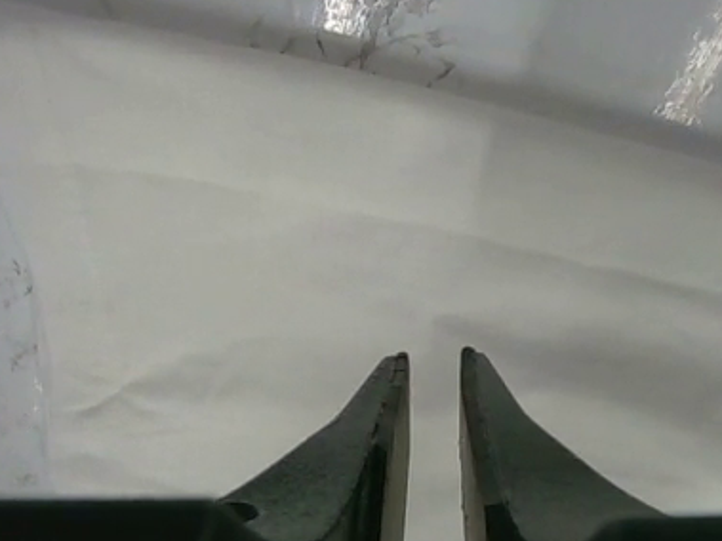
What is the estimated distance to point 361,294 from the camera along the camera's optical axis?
0.22 m

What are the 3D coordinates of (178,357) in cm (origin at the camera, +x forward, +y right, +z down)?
(25.3, -6.0, 2.9)

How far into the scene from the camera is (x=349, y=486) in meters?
0.08

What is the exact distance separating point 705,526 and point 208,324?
8.61 inches

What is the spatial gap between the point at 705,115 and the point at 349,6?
8.6cm

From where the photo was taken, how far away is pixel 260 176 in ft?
0.67

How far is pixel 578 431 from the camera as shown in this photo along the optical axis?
23.6 cm

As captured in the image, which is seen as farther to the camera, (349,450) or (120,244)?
(120,244)

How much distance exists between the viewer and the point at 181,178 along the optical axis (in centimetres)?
21.0

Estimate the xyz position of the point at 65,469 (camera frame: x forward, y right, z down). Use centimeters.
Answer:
(30.5, -11.5, 7.9)

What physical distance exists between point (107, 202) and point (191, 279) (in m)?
0.03

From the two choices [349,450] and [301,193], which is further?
[301,193]

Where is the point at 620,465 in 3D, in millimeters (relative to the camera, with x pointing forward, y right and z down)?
(242, 87, 66)

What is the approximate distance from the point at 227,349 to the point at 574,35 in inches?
5.71

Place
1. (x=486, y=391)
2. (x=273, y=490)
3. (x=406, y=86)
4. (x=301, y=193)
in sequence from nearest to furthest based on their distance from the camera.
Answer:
(x=273, y=490) → (x=486, y=391) → (x=406, y=86) → (x=301, y=193)

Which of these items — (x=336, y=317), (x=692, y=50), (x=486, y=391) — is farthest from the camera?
(x=336, y=317)

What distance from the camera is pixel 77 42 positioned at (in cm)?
19.3

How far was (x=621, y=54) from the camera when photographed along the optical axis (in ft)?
0.54

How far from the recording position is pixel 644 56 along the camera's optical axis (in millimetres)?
163

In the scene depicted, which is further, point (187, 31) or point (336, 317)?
point (336, 317)

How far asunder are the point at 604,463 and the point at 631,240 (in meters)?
0.09

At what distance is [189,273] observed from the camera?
0.755 ft

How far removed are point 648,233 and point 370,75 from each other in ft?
0.27
